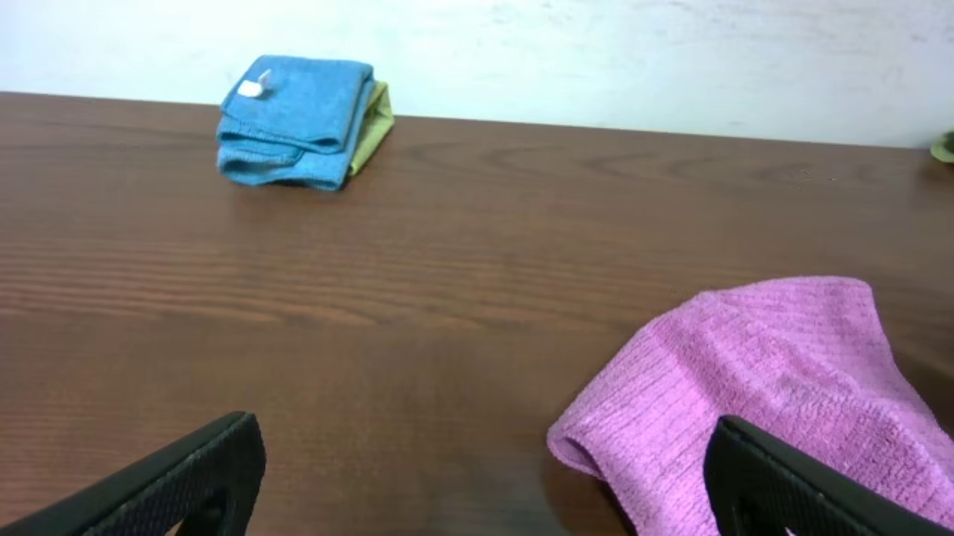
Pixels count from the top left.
Ignore everything else; how wide is the cloth located at [289, 128]?
(A) 7.1 centimeters (B) 11.8 centimeters
-> B
